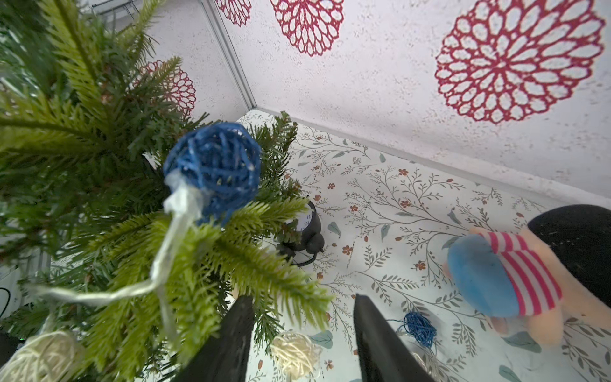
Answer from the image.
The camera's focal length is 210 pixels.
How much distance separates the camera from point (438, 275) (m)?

0.300

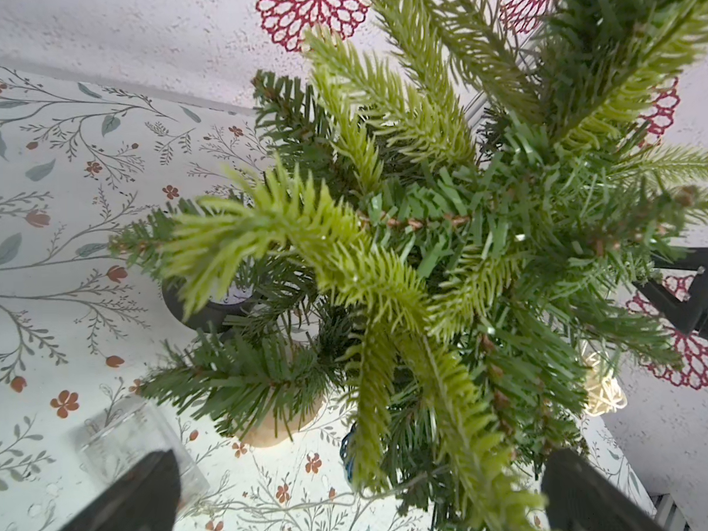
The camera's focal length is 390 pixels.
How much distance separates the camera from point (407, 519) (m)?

0.385

